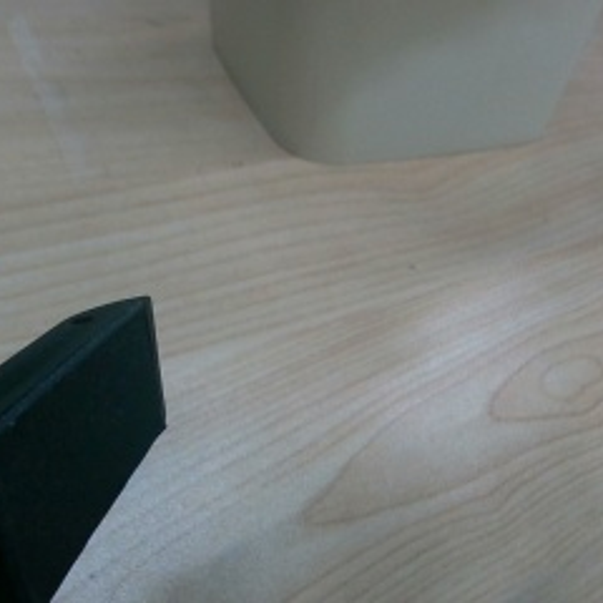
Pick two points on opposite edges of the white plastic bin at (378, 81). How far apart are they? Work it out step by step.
Actual span ~ 14.7 cm
Edge pixels: (234, 81), (566, 81)
Span in pixels = 566 - 234 = 332 px
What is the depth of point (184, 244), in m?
0.173
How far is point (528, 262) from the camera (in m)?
0.195
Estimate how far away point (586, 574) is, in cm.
12.2
